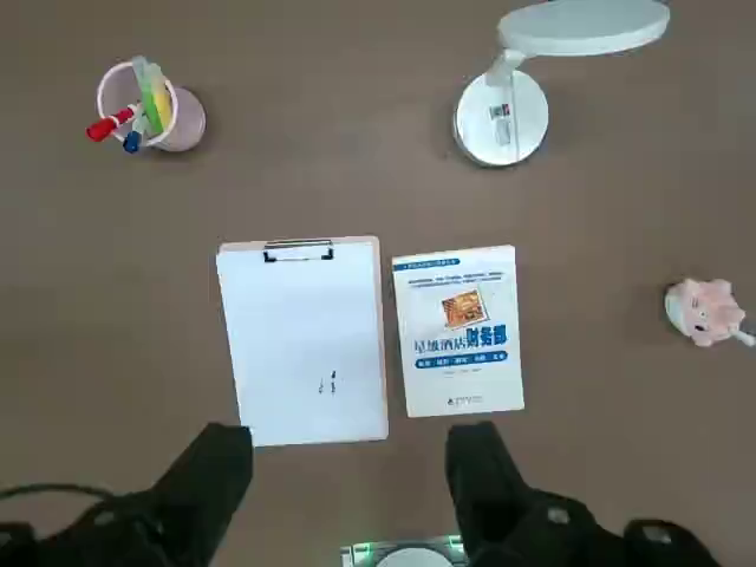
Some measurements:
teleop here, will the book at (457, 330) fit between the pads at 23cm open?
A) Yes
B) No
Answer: A
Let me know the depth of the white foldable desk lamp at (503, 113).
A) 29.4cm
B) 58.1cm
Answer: B
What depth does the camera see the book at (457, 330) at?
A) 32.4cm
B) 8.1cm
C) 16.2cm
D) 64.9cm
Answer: D
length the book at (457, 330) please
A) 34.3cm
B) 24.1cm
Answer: B
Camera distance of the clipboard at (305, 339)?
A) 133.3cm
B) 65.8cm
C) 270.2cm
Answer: B
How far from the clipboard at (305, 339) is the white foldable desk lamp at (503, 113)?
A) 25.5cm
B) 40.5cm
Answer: B
